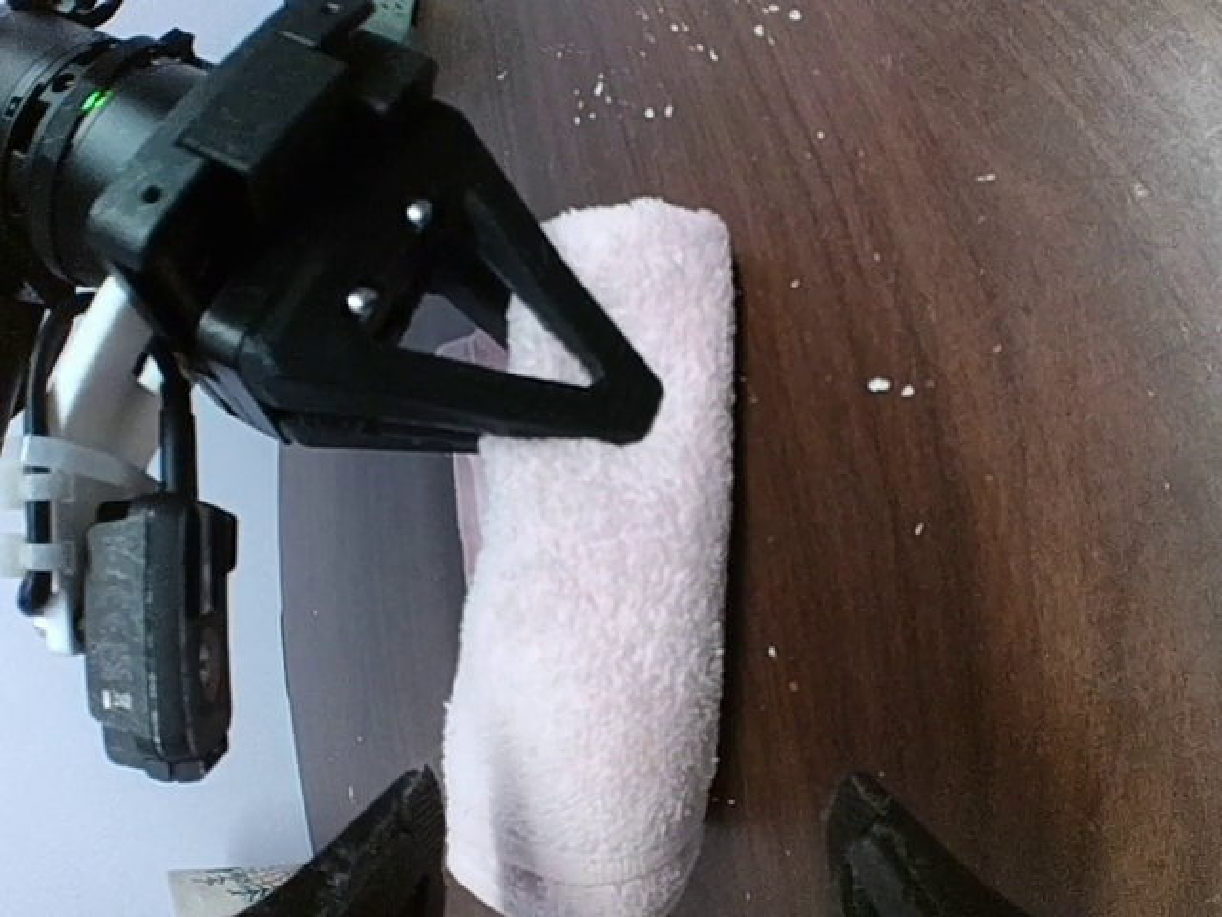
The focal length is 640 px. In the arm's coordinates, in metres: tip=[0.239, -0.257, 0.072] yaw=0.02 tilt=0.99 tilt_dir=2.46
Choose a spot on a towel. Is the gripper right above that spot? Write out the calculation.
Towel: pixel (587, 686)
Where the gripper would land: (833, 742)
Error right in the picture: about -0.018 m
Error up in the picture: about 0.018 m
Picture right, in the arm's axes = (cos(yaw), sin(yaw)) = (cos(0.02), sin(0.02)) = (1.000, 0.020)
Picture up, in the arm's axes = (-sin(yaw), cos(yaw)) = (-0.020, 1.000)
Move = error right * picture right + error up * picture up = -0.018 * (1.000, 0.020) + 0.018 * (-0.020, 1.000) = (-0.018, 0.018) m
Target = tip + move = (0.239, -0.257) + (-0.018, 0.018) = (0.221, -0.239) m
Distance to move = sqrt((-0.018)^2 + 0.018^2) = 0.025 m
Lined up (within 0.02 m)? 0.025 >= 0.02, so no
